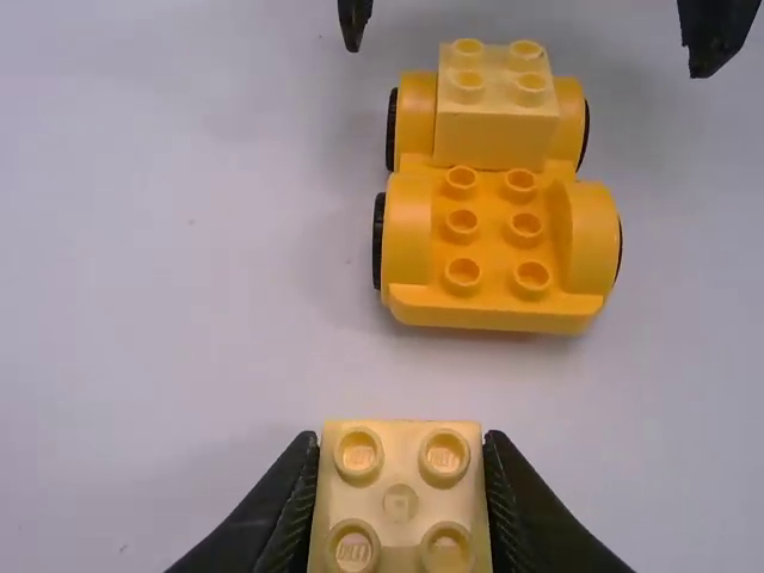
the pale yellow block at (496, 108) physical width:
0.032 metres
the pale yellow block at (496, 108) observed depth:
0.122 metres
